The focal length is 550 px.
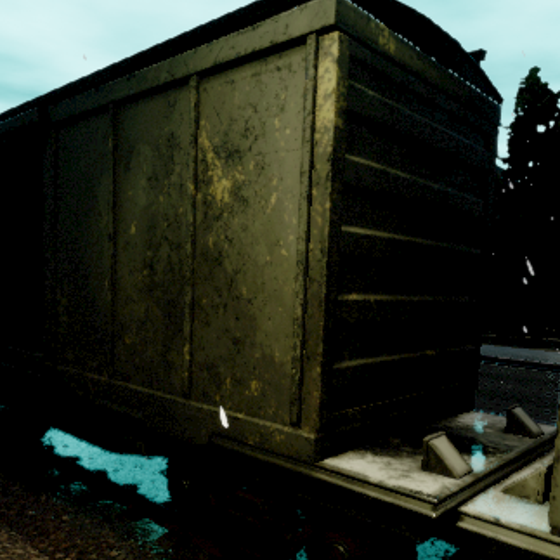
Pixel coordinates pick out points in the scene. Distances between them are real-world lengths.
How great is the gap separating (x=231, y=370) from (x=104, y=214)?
255cm

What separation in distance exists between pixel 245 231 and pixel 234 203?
0.89 feet

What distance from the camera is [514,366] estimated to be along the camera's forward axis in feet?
76.8

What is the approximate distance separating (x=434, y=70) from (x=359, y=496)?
3.74 m

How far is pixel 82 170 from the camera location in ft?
21.3

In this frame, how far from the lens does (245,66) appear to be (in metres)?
4.76

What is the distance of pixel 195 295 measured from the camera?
16.8 feet

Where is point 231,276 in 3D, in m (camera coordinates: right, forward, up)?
(-0.43, 4.80, 0.02)

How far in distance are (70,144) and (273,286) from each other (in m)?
3.67

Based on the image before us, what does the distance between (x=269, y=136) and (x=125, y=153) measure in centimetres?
205

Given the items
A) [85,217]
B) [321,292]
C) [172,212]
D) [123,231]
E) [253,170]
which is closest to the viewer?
[321,292]

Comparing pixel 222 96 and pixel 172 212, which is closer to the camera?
pixel 222 96

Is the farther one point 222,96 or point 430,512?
point 222,96

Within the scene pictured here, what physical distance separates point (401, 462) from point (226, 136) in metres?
3.06

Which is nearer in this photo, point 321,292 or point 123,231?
point 321,292

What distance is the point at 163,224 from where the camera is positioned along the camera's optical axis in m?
5.45

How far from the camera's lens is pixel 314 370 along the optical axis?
4.14 m

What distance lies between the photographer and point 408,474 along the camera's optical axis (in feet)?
13.0

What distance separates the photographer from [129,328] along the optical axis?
229 inches

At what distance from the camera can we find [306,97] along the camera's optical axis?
426 cm

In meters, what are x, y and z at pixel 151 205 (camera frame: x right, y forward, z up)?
(-1.29, 5.59, 0.72)

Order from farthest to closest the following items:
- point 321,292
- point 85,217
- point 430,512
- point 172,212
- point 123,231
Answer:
point 85,217 > point 123,231 > point 172,212 > point 321,292 > point 430,512

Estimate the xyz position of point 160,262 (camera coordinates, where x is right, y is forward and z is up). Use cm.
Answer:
(-119, 547, 15)
